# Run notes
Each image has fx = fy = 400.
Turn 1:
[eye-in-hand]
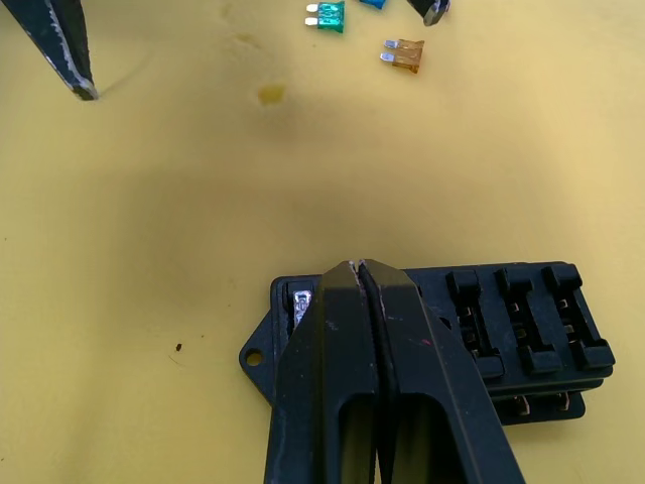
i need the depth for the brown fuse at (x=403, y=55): 18.0 cm
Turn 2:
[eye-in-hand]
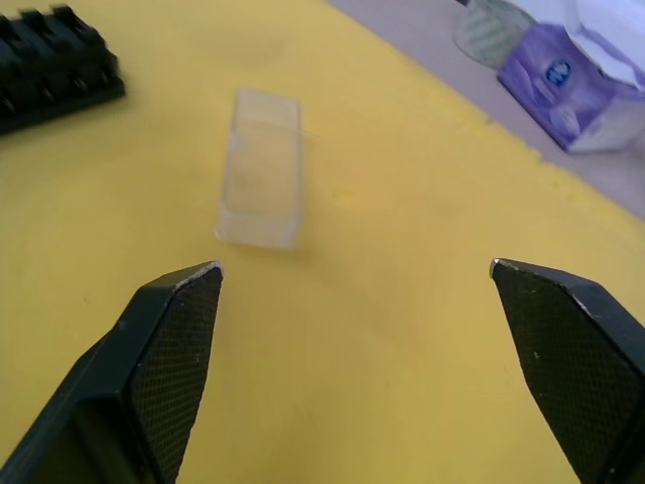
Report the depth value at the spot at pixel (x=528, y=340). 8.7 cm
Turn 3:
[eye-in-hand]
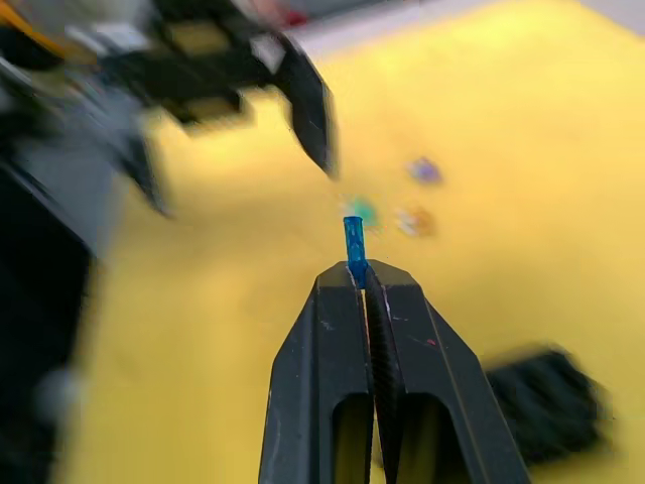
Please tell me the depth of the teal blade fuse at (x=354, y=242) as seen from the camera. 10.3 cm
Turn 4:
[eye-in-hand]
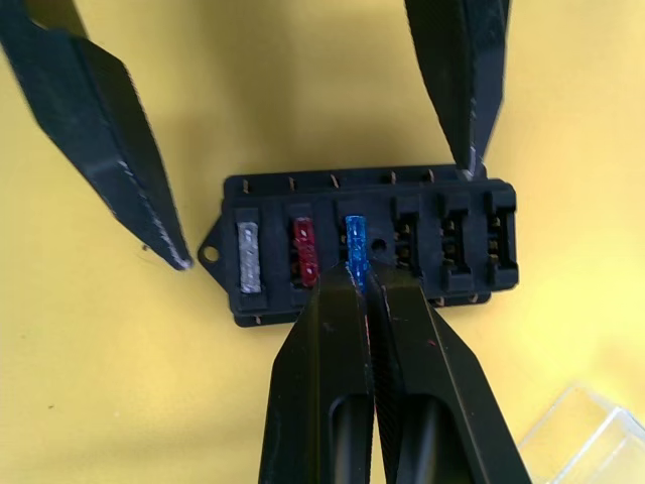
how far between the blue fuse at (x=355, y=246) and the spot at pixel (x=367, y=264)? 0.7 cm
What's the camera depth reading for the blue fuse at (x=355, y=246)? 10.9 cm
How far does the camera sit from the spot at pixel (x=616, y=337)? 15.8 cm
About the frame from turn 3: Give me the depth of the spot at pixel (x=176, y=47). 16.3 cm
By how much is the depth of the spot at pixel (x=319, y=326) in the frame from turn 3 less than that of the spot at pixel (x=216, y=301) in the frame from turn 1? 5.8 cm
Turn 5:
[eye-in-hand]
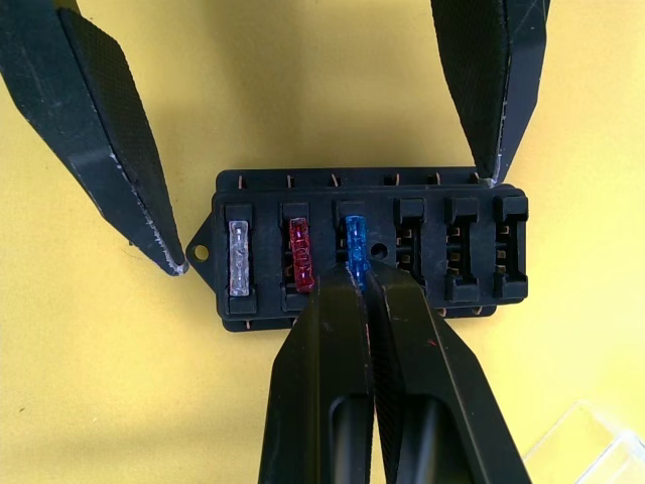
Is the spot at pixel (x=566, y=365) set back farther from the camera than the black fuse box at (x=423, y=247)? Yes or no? yes
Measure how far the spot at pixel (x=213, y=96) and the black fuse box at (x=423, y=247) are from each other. 8.0 cm
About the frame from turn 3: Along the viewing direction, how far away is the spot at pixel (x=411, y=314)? 7.1 cm
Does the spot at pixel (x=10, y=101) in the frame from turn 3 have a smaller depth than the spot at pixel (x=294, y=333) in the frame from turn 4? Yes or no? no
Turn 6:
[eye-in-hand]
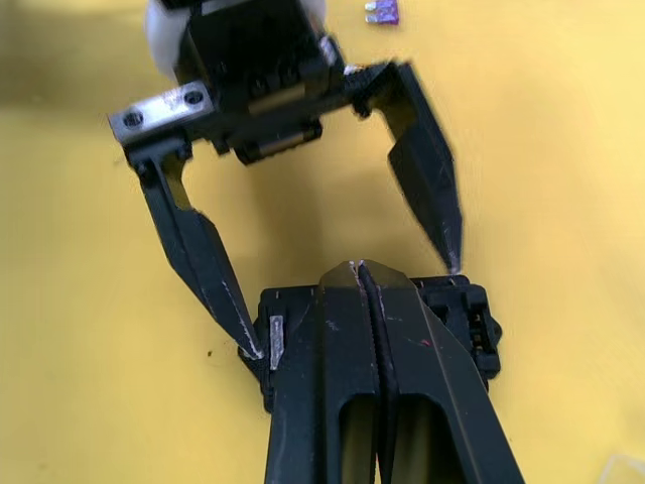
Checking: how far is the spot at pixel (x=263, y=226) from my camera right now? 18.9 cm
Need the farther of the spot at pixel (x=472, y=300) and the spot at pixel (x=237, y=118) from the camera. the spot at pixel (x=472, y=300)
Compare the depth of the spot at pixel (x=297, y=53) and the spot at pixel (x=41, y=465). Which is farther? the spot at pixel (x=41, y=465)
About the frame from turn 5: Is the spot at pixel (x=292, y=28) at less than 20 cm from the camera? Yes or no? yes
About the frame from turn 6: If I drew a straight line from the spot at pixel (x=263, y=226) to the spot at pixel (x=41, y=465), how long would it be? 13.0 cm
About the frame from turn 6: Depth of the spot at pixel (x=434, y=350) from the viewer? 6.4 cm
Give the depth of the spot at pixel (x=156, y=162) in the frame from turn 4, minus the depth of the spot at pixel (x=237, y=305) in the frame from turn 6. -3.8 cm
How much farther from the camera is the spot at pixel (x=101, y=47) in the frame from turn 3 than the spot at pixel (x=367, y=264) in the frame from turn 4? 5.5 cm
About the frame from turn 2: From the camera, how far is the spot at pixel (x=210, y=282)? 9.5 cm
